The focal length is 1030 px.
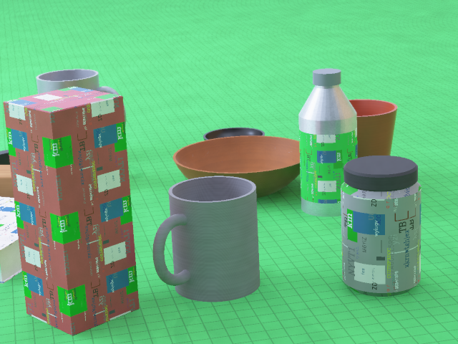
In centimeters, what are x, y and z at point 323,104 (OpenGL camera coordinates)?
(9.9, 7.1, -108.2)

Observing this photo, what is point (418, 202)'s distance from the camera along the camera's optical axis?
886 millimetres

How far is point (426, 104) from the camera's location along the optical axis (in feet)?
5.204

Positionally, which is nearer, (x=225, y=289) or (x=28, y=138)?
(x=28, y=138)

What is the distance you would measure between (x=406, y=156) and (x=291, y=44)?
0.909 m

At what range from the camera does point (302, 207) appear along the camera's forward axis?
1.129m

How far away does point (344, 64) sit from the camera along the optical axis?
76.34 inches

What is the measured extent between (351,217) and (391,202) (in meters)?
0.039

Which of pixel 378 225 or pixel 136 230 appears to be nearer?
pixel 378 225

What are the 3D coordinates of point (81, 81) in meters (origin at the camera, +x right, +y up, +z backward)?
(-0.189, 0.116, -1.317)

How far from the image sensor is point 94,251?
0.850m

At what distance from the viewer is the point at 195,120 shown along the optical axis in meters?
1.564

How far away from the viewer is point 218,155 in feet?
4.156

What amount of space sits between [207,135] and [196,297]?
20.10 inches

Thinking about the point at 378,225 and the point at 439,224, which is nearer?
the point at 378,225

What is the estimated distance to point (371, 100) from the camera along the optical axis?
1226 mm

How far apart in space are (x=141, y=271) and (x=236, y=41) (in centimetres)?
133.5
